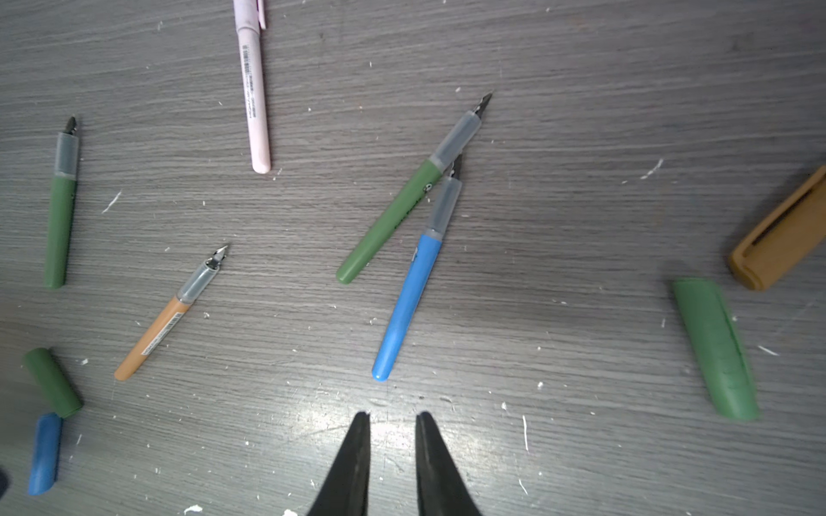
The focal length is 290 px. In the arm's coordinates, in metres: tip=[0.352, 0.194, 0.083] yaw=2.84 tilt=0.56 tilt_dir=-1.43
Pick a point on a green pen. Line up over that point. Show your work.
Green pen: pixel (402, 210)
Spot straight below the gripper: (431, 362)
Offset right in the image ≈ -0.015 m
Offset up in the image ≈ 0.078 m
Image right, in the arm's axes = (cos(yaw), sin(yaw)) = (cos(2.84), sin(2.84)) = (-0.955, 0.297)
Image up, in the arm's axes = (-sin(yaw), cos(yaw)) = (-0.297, -0.955)
Move = offset right × image right + offset up × image up = -0.015 × (-0.955, 0.297) + 0.078 × (-0.297, -0.955) = (-0.009, -0.079) m
Goal = tip + move = (0.352, 0.194) + (-0.009, -0.079) = (0.343, 0.115) m
Length of the move = √((-0.009)² + (-0.079)²) = 0.080 m
Already lined up (within 0.02 m)? 0.080 ≥ 0.02, so no
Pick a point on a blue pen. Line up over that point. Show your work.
Blue pen: pixel (411, 290)
Spot straight below the gripper: (431, 362)
Offset right in the image ≈ -0.010 m
Offset up in the image ≈ 0.038 m
Image right, in the arm's axes = (cos(yaw), sin(yaw)) = (cos(2.84), sin(2.84)) = (-0.955, 0.297)
Image up, in the arm's axes = (-sin(yaw), cos(yaw)) = (-0.297, -0.955)
Move = offset right × image right + offset up × image up = -0.010 × (-0.955, 0.297) + 0.038 × (-0.297, -0.955) = (-0.002, -0.039) m
Goal = tip + move = (0.352, 0.194) + (-0.002, -0.039) = (0.350, 0.155) m
Length of the move = √((-0.002)² + (-0.039)²) = 0.039 m
Already lined up (within 0.02 m)? 0.039 ≥ 0.02, so no
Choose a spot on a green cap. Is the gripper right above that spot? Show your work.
Green cap: pixel (715, 348)
Spot straight below the gripper: (431, 362)
Offset right in the image ≈ 0.123 m
Offset up in the image ≈ 0.018 m
Image right, in the arm's axes = (cos(yaw), sin(yaw)) = (cos(2.84), sin(2.84)) = (-0.955, 0.297)
Image up, in the arm's axes = (-sin(yaw), cos(yaw)) = (-0.297, -0.955)
Move = offset right × image right + offset up × image up = 0.123 × (-0.955, 0.297) + 0.018 × (-0.297, -0.955) = (-0.123, 0.019) m
Goal = tip + move = (0.352, 0.194) + (-0.123, 0.019) = (0.229, 0.213) m
Length of the move = √((-0.123)² + 0.019²) = 0.124 m
Lined up (within 0.02 m)? 0.124 ≥ 0.02, so no
